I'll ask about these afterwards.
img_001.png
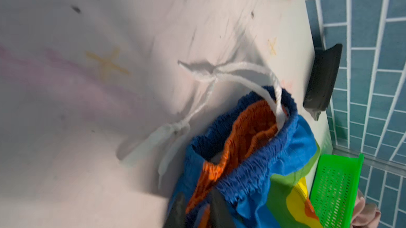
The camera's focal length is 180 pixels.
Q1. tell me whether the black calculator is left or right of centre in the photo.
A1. right

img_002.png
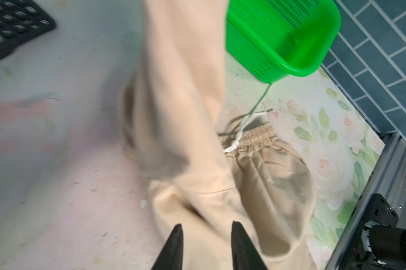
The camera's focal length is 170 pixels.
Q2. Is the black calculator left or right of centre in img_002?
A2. left

